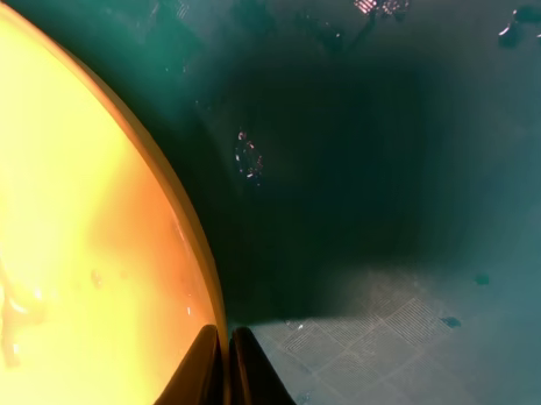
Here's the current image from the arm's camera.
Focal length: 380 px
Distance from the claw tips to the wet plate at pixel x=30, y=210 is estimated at 0.07m.
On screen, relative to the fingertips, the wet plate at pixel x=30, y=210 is higher.
